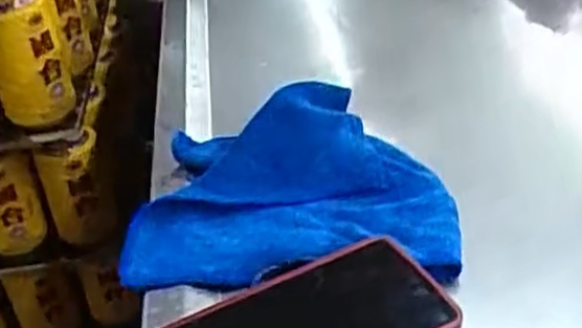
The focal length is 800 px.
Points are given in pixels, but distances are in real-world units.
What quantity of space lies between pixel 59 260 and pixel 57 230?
0.053 metres

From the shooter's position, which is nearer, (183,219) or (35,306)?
(183,219)

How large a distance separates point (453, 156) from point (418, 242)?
3.138ft

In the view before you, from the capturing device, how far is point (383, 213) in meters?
0.522

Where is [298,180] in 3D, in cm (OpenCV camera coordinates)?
(0.5, 1.2, 54.4)

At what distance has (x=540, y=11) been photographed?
1110 millimetres

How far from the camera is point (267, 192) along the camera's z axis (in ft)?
1.757

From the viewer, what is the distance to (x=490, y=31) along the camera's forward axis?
4.220ft

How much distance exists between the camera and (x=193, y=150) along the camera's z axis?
0.572 metres

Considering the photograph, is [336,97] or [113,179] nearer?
[336,97]

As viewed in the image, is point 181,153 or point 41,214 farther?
point 41,214

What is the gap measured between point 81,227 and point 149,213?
1.978 ft

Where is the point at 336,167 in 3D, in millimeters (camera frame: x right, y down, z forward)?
(31, 2, 551)

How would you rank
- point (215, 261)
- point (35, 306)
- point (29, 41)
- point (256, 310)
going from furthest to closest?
1. point (35, 306)
2. point (29, 41)
3. point (215, 261)
4. point (256, 310)

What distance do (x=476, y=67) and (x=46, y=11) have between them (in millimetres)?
739

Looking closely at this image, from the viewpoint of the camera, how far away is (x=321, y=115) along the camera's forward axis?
0.574 meters

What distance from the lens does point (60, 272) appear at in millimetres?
1129

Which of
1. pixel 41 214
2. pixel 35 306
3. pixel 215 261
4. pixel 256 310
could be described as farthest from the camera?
pixel 35 306

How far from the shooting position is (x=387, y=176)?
0.537 metres

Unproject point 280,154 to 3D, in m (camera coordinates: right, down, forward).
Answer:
(-0.008, -0.006, 0.556)

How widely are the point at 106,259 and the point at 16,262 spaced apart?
12.4cm

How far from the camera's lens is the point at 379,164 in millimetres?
543

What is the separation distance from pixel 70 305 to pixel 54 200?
21.2 centimetres
